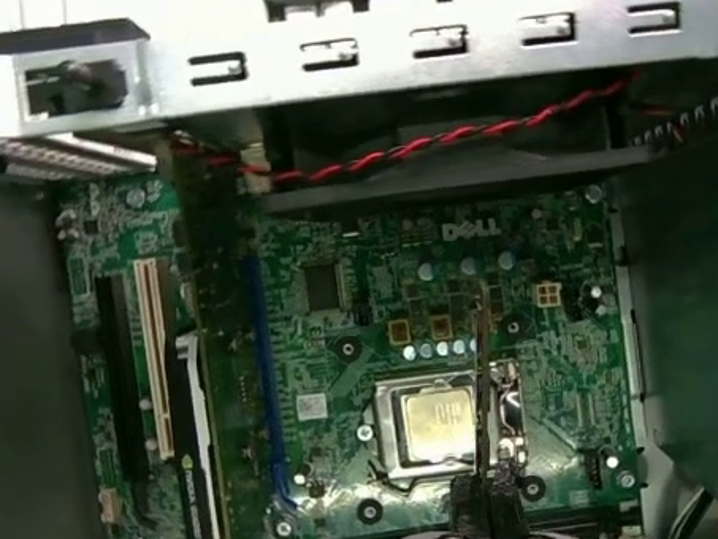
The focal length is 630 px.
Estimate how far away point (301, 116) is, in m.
0.140
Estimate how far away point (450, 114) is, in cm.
14.1
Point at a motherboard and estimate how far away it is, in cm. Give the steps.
Location: (279, 366)
Opposite edges: (87, 404), (622, 333)
Span in pixels = √((622 − 87)² + (404 − 333)²) = 540 px
True span ≈ 24.3 cm
Depth = focal length × true span / span in pixels = 630 × 24.3 / 540 = 28.4 cm
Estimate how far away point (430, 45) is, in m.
0.125
